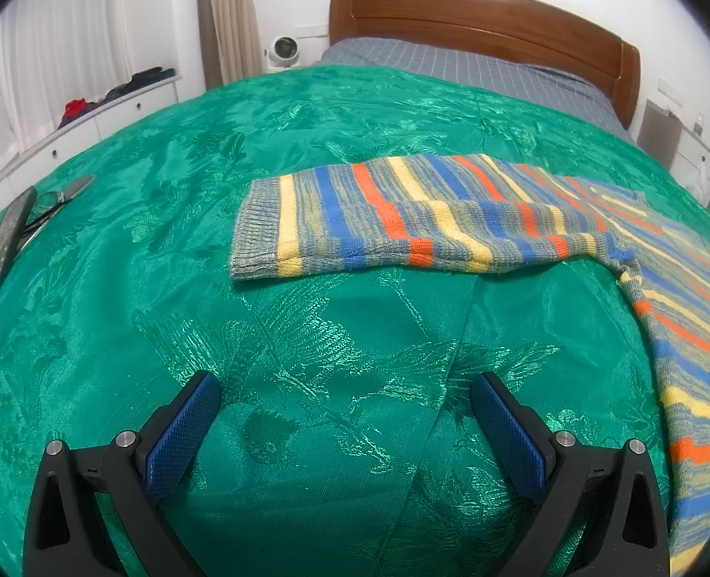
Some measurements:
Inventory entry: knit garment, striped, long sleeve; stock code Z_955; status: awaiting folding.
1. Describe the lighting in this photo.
Bright and fairly even
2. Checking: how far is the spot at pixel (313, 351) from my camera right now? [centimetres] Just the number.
10.1
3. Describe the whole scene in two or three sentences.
A striped knit garment in grey, blue, orange and yellow lies on a shiny green bedspread, with one sleeve stretched out across it. Two dark gripper fingers with blue pads reach in from the bottom of the view. Behind them are a wooden headboard, grey patterned bedding, white cabinets and pale curtains.
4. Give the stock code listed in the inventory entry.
Z_955
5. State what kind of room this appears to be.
It appears to be a bedroom.
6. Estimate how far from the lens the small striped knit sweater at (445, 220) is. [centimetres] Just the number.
14.0
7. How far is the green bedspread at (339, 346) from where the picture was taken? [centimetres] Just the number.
10.2
